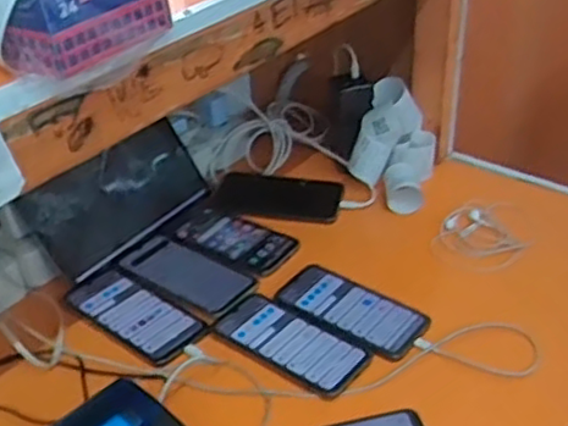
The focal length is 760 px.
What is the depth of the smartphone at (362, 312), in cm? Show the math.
Edge pixels: (290, 279), (415, 342)
Actual size across the view ≈ 15.9 cm
Size in the image = sqrt((415 - 290)^2 + (342 - 279)^2) = 140 px
Depth = focal length * actual size / size in the image = 760 * 15.9 / 140 = 86.3 cm
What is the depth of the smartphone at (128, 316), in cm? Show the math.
Edge pixels: (84, 283), (184, 347)
Actual size across the view ≈ 13.5 cm
Size in the image = sqrt((184 - 84)^2 + (347 - 283)^2) = 119 px
Depth = focal length * actual size / size in the image = 760 * 13.5 / 119 = 86.2 cm
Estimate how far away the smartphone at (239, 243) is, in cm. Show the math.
Edge pixels: (175, 219), (284, 262)
Actual size across the view ≈ 15.0 cm
Size in the image = sqrt((284 - 175)^2 + (262 - 219)^2) = 117 px
Depth = focal length * actual size / size in the image = 760 * 15.0 / 117 = 97.4 cm
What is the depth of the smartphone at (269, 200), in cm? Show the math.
Edge pixels: (214, 190), (340, 204)
Actual size across the view ≈ 17.3 cm
Size in the image = sqrt((340 - 214)^2 + (204 - 190)^2) = 127 px
Depth = focal length * actual size / size in the image = 760 * 17.3 / 127 = 103.5 cm
